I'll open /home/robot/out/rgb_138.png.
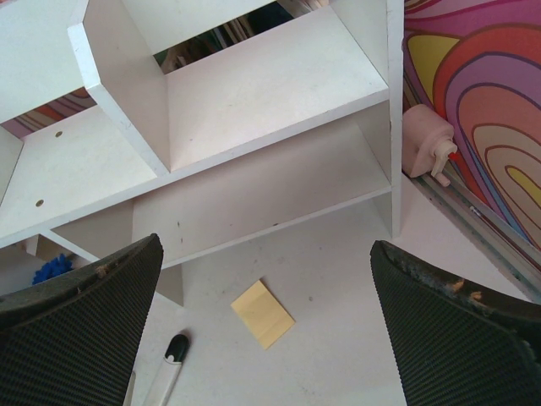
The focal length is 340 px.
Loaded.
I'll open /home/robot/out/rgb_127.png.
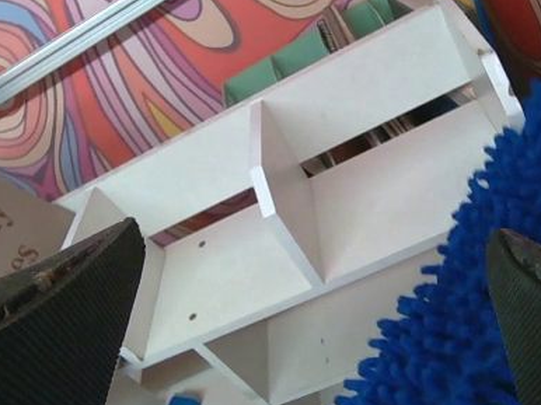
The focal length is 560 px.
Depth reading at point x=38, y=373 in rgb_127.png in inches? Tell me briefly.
I'd estimate 3.9 in.
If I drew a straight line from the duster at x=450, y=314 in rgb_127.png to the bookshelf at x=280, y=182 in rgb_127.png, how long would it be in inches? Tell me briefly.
My estimate is 7.4 in.
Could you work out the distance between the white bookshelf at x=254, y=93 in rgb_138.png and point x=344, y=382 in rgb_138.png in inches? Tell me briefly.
I'd say 12.7 in.
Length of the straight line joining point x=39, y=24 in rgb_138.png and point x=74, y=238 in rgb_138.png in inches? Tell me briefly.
7.6 in or so.
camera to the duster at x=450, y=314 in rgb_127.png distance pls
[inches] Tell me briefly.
12.1 in, roughly.
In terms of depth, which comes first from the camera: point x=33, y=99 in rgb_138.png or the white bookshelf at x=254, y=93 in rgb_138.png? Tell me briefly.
The white bookshelf at x=254, y=93 in rgb_138.png is closest.
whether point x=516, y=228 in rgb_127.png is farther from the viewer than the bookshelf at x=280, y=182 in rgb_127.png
No.
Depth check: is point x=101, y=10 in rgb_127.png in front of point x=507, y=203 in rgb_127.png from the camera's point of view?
No.
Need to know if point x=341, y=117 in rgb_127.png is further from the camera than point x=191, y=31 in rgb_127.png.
No.
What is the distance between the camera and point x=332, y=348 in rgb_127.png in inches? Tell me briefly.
It's roughly 22.6 in from the lens.
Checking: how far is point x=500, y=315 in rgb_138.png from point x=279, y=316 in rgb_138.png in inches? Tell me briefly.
The distance is about 15.1 in.
